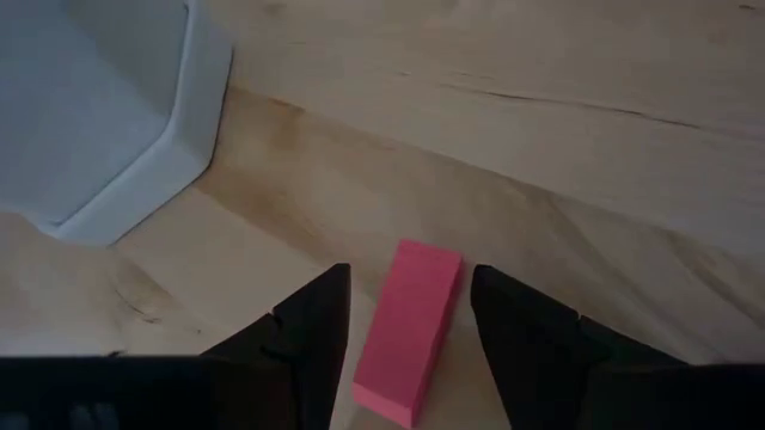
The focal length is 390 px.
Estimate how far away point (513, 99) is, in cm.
11.4
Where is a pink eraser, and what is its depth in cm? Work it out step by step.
Pixel: (410, 325)
Edge pixels: (373, 321), (442, 343)
Apparent span = sqrt((442 - 373)**2 + (343 - 321)**2) = 72 px
Actual span ~ 1.9 cm
Distance = focal length * actual span / apparent span = 390 * 1.9 / 72 = 10.3 cm
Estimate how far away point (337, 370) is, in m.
0.088
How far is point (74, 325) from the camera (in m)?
0.155
